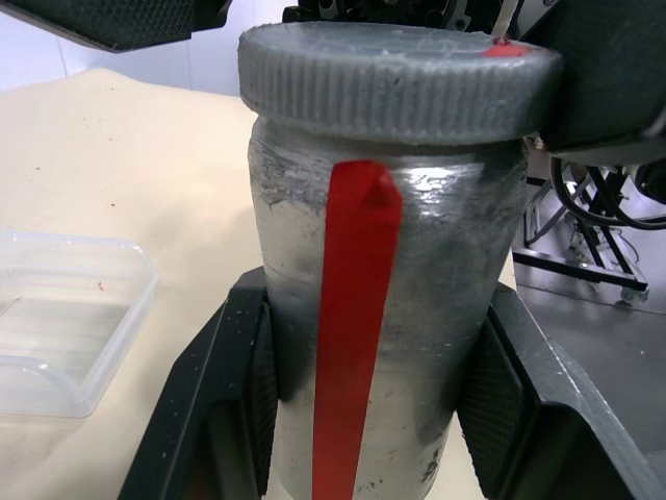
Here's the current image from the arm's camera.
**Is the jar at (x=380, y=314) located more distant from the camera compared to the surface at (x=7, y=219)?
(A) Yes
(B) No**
B

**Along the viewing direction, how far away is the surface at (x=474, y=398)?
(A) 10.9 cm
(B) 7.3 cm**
B

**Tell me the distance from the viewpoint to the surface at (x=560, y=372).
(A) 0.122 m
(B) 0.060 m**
B

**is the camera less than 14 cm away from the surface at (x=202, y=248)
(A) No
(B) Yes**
A

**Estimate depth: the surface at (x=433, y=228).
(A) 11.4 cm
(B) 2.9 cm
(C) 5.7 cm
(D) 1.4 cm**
C

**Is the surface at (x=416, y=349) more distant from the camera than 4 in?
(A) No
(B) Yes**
A

